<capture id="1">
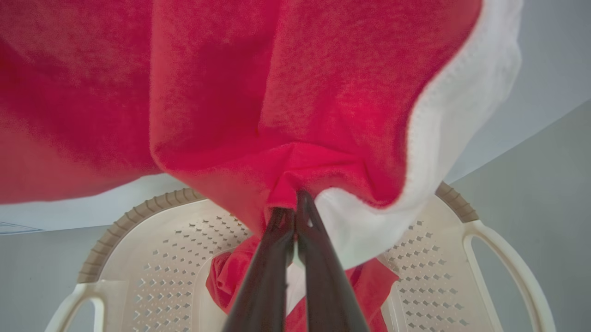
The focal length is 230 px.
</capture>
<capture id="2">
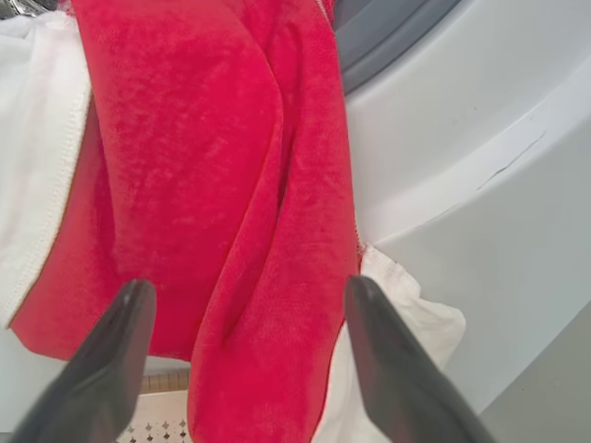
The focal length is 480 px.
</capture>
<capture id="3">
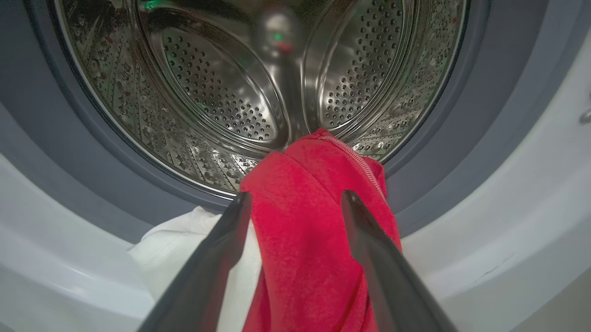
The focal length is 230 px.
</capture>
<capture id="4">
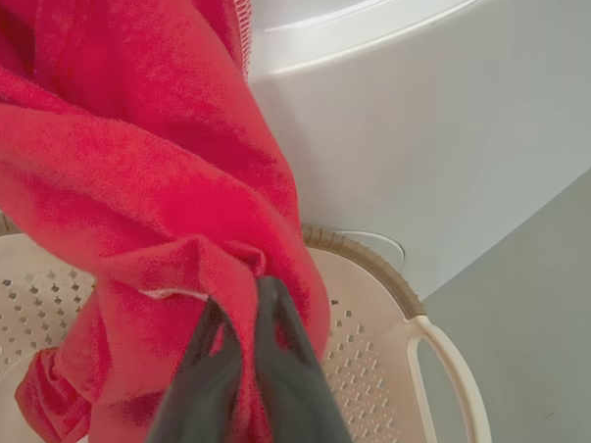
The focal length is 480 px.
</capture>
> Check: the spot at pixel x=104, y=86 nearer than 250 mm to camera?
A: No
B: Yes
B: Yes
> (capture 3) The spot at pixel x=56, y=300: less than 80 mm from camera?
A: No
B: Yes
A: No
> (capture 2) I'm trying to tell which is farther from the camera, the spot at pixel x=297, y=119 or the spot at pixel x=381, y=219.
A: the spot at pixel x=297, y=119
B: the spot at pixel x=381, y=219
B: the spot at pixel x=381, y=219
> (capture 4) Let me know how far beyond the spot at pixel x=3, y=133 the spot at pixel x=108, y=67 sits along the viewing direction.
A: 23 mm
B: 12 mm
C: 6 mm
A: 23 mm
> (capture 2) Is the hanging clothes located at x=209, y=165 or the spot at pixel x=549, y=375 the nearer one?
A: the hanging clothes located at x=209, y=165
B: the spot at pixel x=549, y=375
A: the hanging clothes located at x=209, y=165
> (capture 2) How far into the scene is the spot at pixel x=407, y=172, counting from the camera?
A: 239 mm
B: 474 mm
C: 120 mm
A: 239 mm
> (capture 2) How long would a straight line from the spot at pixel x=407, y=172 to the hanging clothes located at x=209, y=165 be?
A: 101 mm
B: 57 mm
A: 101 mm
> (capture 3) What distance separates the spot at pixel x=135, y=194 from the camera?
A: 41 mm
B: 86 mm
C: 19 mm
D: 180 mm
D: 180 mm
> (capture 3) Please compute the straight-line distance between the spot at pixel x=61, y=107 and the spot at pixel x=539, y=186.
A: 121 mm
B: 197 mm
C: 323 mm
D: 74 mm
C: 323 mm
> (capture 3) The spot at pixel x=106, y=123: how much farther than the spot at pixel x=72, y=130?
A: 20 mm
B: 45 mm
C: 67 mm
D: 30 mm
D: 30 mm
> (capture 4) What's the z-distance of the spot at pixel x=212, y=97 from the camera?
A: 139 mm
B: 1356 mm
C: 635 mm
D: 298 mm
A: 139 mm
